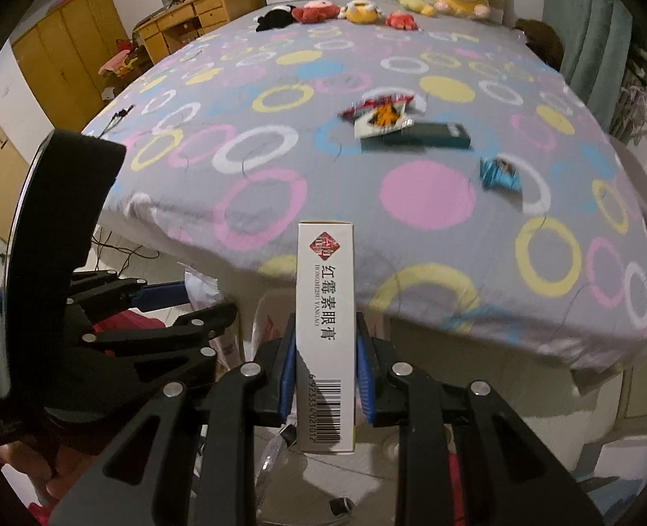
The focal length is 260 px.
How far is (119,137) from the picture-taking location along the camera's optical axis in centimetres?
44.1

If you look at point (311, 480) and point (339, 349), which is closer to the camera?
point (339, 349)

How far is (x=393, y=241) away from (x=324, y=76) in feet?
1.271

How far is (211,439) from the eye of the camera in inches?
1.88

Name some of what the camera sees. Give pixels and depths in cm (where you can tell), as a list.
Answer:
- white carton (324,324): 10.0 cm
- wooden desk (184,17)

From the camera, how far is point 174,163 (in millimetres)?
327

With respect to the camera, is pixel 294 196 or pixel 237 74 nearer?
pixel 294 196

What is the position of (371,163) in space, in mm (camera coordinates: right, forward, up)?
(55, 278, 113)

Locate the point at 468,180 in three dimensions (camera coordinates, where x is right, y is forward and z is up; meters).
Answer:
(0.167, 0.255, 0.094)

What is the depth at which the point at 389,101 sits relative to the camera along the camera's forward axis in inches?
12.34

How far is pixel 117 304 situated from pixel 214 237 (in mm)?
155

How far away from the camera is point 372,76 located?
1.299ft

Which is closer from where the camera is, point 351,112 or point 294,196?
point 294,196

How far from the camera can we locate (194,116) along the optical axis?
1.294 feet

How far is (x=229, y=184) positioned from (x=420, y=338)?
0.565 m

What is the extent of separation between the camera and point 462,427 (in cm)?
5.7

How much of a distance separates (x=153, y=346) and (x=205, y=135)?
14.55 inches

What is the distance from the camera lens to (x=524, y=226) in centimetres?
22.1
